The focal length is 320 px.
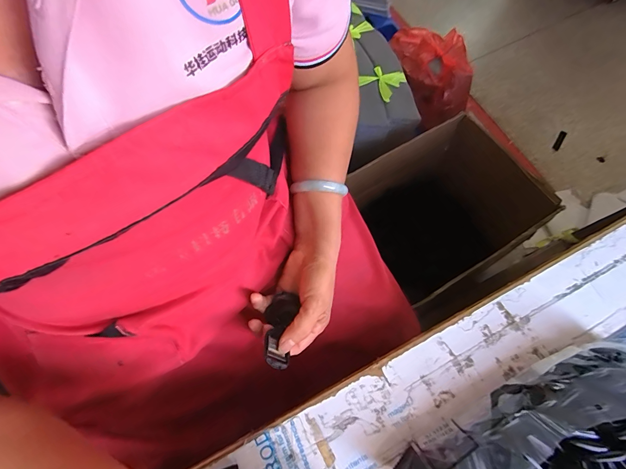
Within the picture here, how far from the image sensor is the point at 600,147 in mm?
1270

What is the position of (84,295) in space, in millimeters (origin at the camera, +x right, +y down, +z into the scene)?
(-193, 51, 271)

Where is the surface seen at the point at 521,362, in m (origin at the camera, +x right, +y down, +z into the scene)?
(0.219, 0.135, 0.337)

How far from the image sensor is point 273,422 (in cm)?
32.1

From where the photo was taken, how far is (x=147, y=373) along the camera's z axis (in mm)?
350

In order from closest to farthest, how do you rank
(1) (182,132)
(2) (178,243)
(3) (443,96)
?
1. (1) (182,132)
2. (2) (178,243)
3. (3) (443,96)

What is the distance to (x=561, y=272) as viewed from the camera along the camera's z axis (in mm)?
369

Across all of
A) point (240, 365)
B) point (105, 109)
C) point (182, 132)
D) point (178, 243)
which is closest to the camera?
point (105, 109)

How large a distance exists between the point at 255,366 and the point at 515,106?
156.2 centimetres

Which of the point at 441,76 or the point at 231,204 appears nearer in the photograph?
the point at 231,204

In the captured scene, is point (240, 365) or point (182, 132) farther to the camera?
point (240, 365)

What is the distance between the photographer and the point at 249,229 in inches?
13.11

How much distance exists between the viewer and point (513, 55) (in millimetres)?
1409

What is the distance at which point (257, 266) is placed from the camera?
0.362m

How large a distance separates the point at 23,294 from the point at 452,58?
1.180 m

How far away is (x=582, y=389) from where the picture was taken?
283 millimetres

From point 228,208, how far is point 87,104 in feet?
0.464

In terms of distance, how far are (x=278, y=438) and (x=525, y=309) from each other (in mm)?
297

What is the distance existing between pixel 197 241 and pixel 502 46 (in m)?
1.748

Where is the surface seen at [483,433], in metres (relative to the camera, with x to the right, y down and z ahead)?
(0.147, 0.171, 0.276)

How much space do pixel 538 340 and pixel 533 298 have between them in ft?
0.148

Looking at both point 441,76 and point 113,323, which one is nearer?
point 113,323

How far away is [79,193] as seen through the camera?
0.180 meters
